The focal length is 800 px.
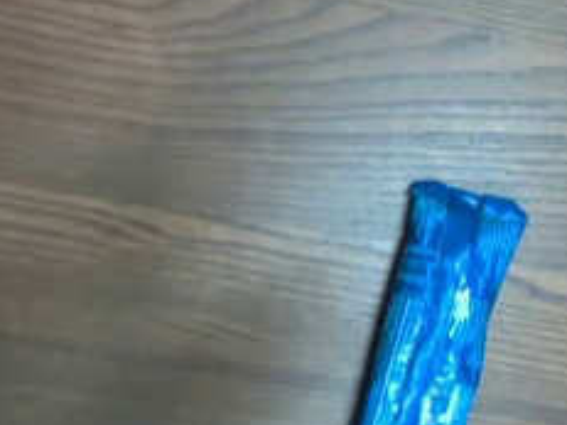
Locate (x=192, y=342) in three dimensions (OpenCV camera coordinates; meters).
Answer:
(-0.044, 0.066, 0.413)

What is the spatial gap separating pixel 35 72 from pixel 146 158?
0.066 metres

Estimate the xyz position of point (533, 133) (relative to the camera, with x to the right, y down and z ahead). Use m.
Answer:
(0.136, -0.043, 0.420)

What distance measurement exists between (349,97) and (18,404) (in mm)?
225

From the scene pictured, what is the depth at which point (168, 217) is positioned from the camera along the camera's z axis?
16.35 inches

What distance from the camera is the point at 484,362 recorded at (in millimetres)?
416

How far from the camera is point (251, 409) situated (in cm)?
41.3

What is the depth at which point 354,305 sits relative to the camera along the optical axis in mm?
415

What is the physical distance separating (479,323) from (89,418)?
200 mm

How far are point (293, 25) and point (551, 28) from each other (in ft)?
0.456

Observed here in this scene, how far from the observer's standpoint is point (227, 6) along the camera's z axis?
419 mm

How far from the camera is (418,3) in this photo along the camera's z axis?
1.383ft

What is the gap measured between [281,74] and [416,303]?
5.34 inches

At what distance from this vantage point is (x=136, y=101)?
41.7 centimetres

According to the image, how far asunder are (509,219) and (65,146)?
224mm

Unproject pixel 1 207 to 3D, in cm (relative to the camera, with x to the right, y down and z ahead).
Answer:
(-13.4, -0.2, 41.4)

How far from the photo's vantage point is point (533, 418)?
415 mm

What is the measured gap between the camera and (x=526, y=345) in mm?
416
